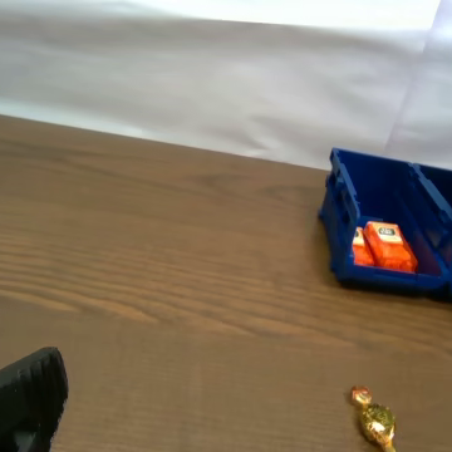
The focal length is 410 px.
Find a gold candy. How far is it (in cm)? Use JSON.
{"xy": [378, 422], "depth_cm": 26.2}
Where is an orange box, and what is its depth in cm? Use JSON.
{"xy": [392, 251], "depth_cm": 40.1}
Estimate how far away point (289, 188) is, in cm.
53.9
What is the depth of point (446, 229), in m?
0.372
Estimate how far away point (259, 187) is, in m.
0.527
